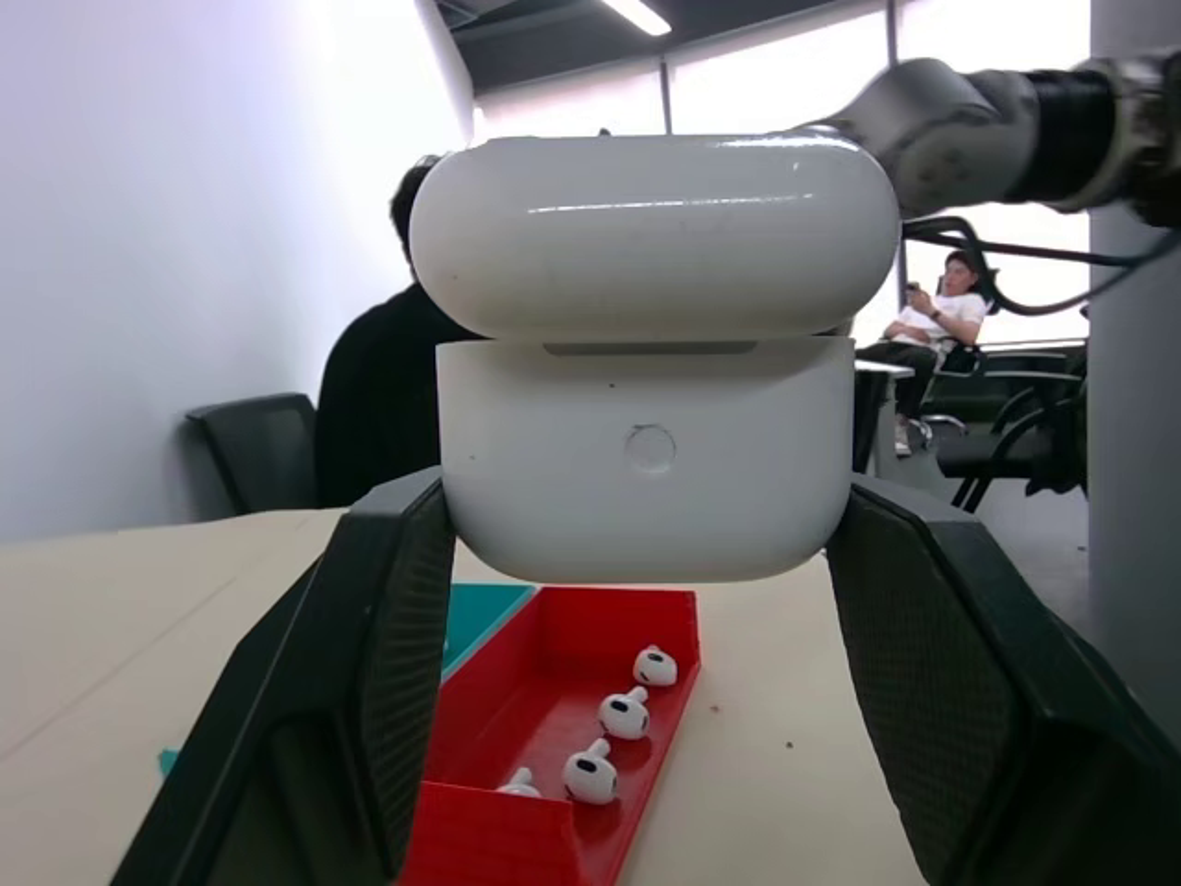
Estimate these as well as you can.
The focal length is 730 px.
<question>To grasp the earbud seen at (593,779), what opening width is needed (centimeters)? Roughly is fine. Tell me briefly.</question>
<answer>The physical width of the earbud seen at (593,779) comes out to 2 centimeters.</answer>
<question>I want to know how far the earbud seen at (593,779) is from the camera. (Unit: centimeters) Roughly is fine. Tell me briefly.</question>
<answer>The earbud seen at (593,779) lies at roughly 25 centimeters from the camera.</answer>
